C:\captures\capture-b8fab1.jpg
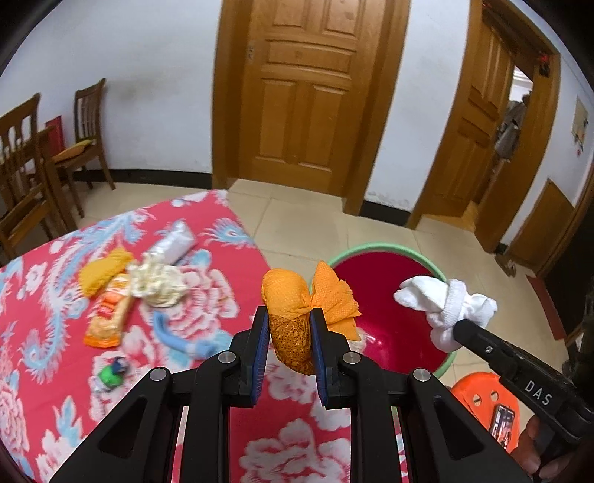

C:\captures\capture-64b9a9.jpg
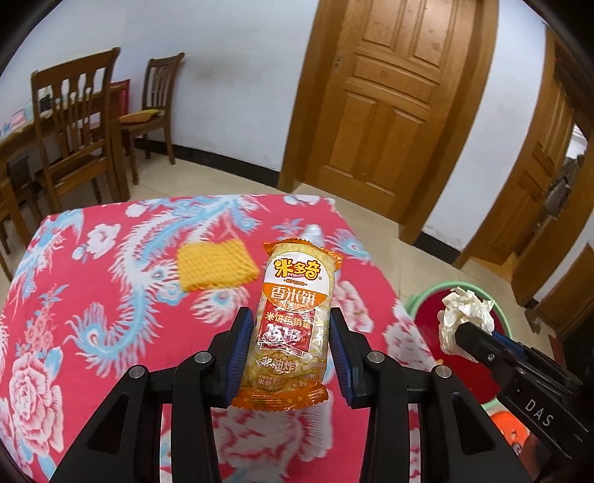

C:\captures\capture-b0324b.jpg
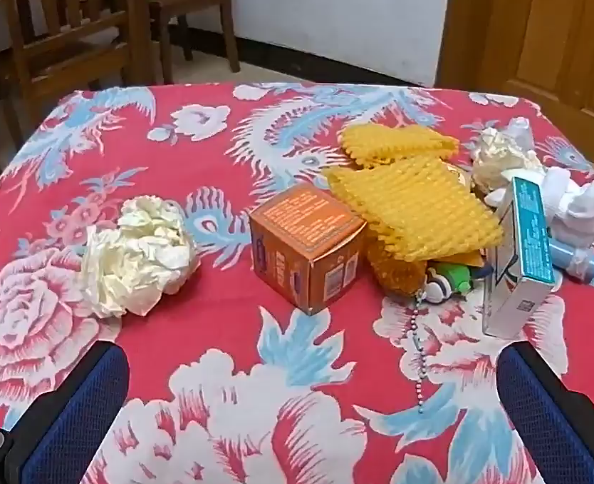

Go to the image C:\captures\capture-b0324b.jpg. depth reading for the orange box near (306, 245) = 0.2 m.
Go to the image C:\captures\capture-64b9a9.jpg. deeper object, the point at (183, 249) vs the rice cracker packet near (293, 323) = The point at (183, 249).
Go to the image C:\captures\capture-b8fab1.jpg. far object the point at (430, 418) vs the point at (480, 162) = The point at (480, 162).
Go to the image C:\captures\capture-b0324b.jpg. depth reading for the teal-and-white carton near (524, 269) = 0.2 m.
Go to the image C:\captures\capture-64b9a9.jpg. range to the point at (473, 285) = 0.3 m.
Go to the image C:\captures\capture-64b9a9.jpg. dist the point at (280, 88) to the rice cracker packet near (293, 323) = 1.4 m.
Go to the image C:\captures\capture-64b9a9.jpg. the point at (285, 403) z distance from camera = 0.1 m.
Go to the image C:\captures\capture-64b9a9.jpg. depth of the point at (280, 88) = 1.1 m.
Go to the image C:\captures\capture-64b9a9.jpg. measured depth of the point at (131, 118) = 1.1 m.
